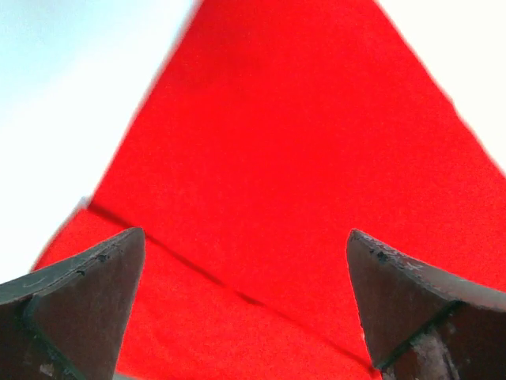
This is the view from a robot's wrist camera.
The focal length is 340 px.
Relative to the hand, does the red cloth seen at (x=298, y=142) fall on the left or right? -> I'd say right.
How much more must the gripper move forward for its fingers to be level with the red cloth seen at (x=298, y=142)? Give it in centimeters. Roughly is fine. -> 11 centimeters from the fingertips.
